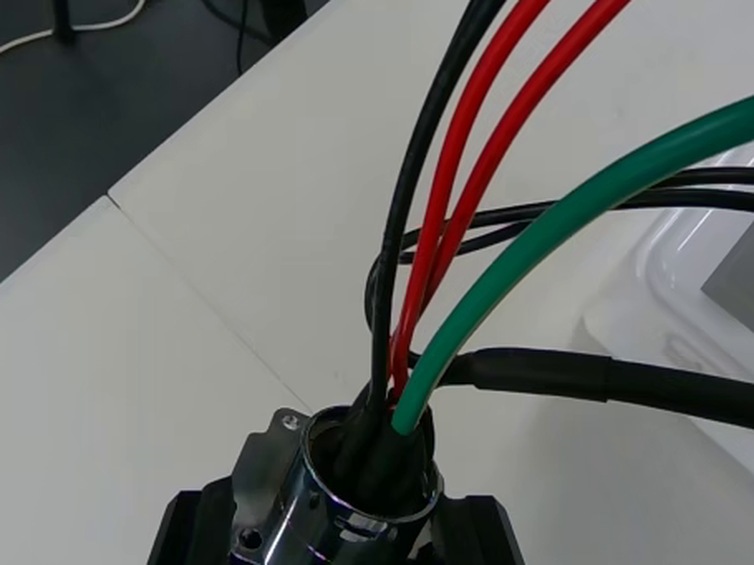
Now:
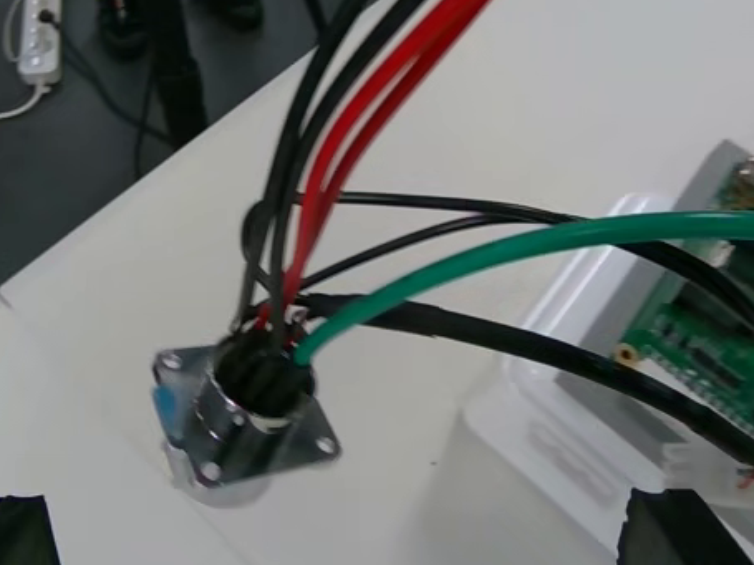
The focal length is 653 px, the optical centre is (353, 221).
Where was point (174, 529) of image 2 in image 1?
hidden
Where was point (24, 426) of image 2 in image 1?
[140, 324]
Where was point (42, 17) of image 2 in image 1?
out of view
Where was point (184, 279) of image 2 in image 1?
[287, 179]
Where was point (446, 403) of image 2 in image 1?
[565, 309]
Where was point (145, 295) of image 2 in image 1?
[248, 196]
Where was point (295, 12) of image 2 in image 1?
out of view
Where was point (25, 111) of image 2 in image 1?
[130, 19]
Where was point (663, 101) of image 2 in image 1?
out of view
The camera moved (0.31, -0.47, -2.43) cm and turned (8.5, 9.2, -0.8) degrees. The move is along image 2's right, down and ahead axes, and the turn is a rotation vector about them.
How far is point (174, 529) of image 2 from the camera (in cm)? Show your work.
Match in image 1: hidden, so can't triangulate
Depth ≈ 34.2 cm
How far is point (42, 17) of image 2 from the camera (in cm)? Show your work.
Match in image 1: out of view, so can't triangulate
Depth ≈ 135.9 cm
